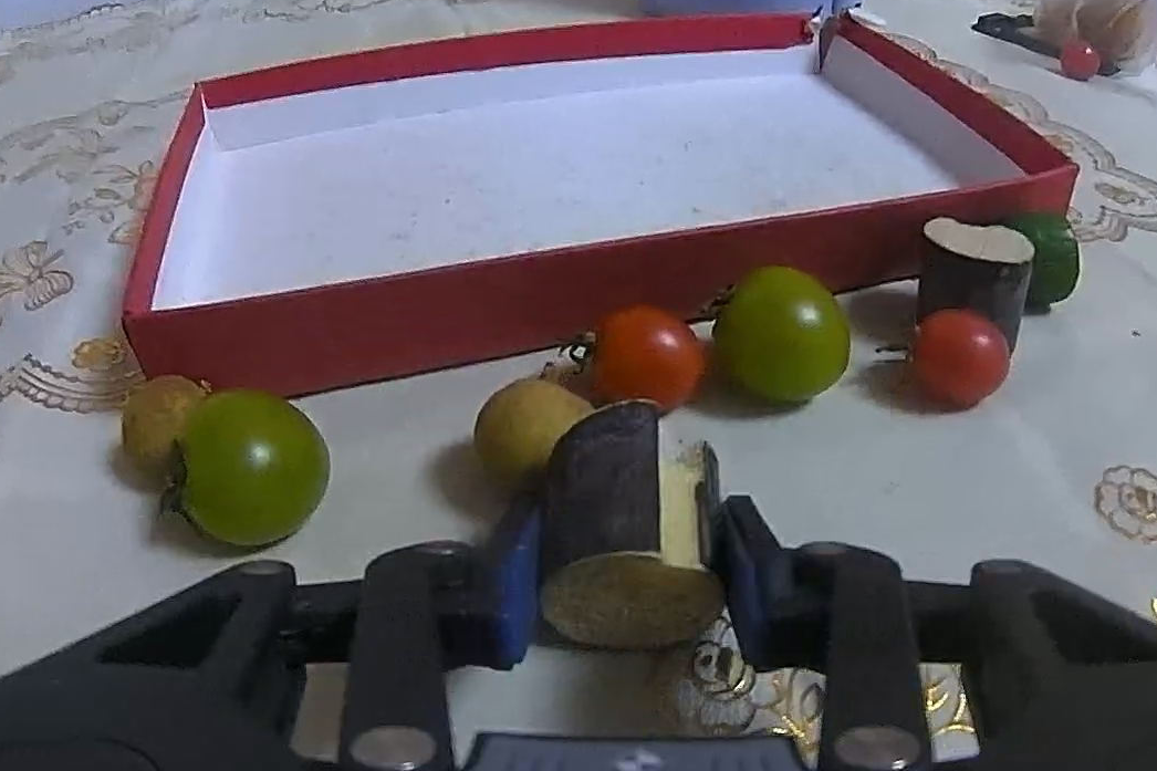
To place the small red tomato at [645, 353] at the red tray at [386, 212], the robot would have to move it horizontally to the left in the image.
Which way the smooth round green tomato at [780, 327] moves to reach the red tray at [386, 212], left or right in the image: left.
The answer for where the red tray at [386, 212] is vertically in the image relative to the small red tomato at [645, 353] is up.
